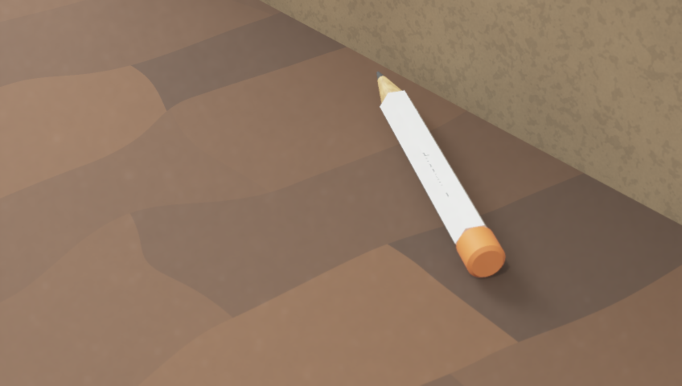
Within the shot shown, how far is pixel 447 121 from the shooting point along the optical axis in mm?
363

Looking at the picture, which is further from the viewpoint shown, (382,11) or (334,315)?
(382,11)

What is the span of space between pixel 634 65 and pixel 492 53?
5.3 centimetres

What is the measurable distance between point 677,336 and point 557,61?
90 mm

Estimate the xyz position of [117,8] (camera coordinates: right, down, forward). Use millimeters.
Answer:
(-84, -70, 430)

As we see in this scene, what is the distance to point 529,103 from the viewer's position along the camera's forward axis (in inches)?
13.57

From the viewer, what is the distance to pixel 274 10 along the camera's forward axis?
42.7 centimetres

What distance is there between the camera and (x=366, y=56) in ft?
1.30

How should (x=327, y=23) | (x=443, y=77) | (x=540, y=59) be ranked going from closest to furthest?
(x=540, y=59)
(x=443, y=77)
(x=327, y=23)

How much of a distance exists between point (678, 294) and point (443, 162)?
75 millimetres

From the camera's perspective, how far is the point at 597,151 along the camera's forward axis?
0.33m

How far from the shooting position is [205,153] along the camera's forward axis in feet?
1.15

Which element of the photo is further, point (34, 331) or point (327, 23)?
point (327, 23)

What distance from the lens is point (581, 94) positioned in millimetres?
327

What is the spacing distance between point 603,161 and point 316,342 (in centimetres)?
10.6

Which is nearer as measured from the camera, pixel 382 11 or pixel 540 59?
pixel 540 59

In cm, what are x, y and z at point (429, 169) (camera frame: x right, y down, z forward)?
(2.5, -0.7, 32.6)

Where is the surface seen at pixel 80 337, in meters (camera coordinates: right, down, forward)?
(-0.065, 0.036, 0.285)

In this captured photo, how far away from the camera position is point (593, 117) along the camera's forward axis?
327 mm

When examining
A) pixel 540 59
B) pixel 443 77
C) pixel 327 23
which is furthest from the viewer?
pixel 327 23

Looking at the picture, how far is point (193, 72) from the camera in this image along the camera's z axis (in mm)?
390

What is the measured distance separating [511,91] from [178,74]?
0.12 m
